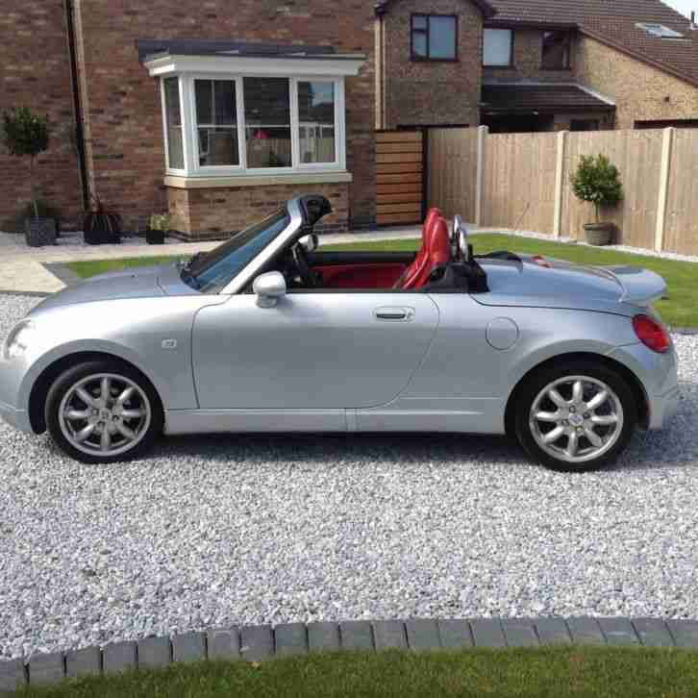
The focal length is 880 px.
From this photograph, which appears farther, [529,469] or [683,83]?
[683,83]

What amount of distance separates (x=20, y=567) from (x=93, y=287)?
1.98 meters

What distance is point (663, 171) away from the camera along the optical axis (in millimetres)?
14109

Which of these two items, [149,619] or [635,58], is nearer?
[149,619]

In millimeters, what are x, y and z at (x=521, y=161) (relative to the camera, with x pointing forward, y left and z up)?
(17406, -3430, 3736)

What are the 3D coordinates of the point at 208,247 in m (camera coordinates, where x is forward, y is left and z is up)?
(15.89, 2.56, 1.84)

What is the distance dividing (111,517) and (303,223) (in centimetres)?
190

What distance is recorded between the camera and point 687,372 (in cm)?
695

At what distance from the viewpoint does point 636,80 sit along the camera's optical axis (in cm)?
3047

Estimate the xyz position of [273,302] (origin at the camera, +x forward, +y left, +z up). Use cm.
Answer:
(477, 41, 25)

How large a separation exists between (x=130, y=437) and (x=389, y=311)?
164cm

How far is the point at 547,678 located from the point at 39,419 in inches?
126

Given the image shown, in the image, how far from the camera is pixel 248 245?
16.8 ft

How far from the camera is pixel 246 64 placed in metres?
15.7

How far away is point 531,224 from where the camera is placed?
17.4 m

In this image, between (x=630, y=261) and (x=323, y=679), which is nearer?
(x=323, y=679)

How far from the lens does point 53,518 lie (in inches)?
171

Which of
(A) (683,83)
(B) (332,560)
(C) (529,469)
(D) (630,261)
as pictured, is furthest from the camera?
(A) (683,83)

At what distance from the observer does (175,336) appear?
4.77m

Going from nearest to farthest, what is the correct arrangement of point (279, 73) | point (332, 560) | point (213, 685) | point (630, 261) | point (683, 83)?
point (213, 685)
point (332, 560)
point (630, 261)
point (279, 73)
point (683, 83)

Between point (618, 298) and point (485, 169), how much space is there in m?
14.1

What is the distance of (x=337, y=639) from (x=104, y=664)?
836 millimetres

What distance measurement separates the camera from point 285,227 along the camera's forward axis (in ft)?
16.3
